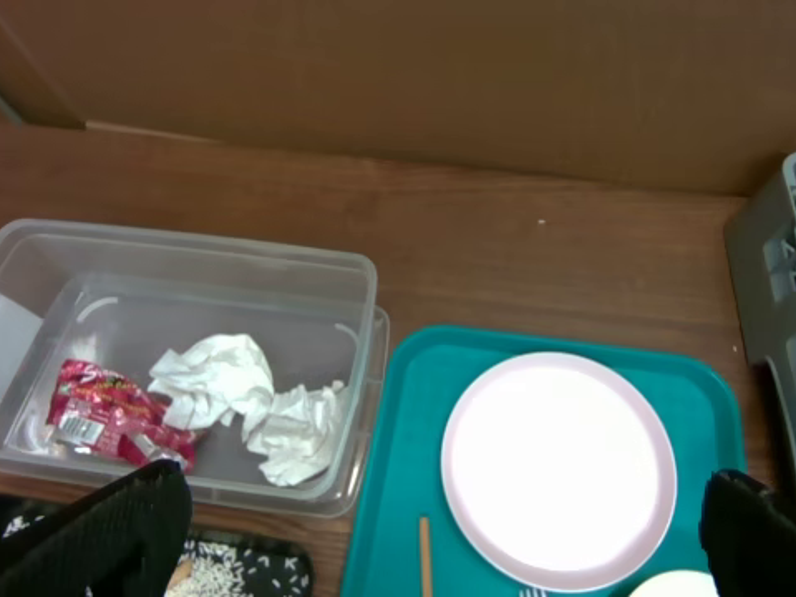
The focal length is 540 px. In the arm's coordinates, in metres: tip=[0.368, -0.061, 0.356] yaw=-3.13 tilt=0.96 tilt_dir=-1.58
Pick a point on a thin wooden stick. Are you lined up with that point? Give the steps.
Thin wooden stick: pixel (425, 523)
Where the gripper would land if lowered vertically: (431, 573)
Offset right in the picture ≈ -0.006 m
Offset up in the picture ≈ 0.035 m
Picture right, in the arm's axes = (cos(yaw), sin(yaw)) = (cos(-3.13), sin(-3.13)) = (-1.000, -0.012)
Picture up, in the arm's axes = (-sin(yaw), cos(yaw)) = (0.012, -1.000)
Move = offset right × picture right + offset up × picture up = -0.006 × (-1.000, -0.012) + 0.035 × (0.012, -1.000) = (0.006, -0.035) m
Target = tip + move = (0.368, -0.061) + (0.006, -0.035) = (0.374, -0.096) m
Distance to move = √(0.006² + (-0.035)²) = 0.036 m
Lined up (within 0.02 m)? 0.036 ≥ 0.02, so no
